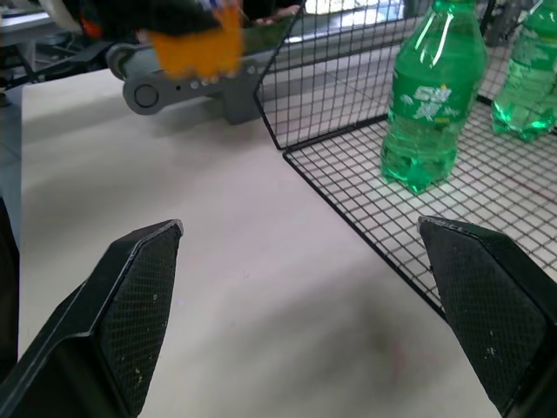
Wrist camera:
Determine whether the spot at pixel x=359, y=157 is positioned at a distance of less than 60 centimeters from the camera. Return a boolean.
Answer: true
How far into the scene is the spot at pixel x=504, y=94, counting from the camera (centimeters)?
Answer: 34.2 centimeters
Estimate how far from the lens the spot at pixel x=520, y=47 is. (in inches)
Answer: 12.2 inches
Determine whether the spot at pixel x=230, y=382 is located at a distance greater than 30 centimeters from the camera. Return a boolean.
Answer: false
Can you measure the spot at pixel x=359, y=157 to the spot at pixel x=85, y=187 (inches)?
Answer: 10.4 inches
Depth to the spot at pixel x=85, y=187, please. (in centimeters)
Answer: 32.0 centimeters
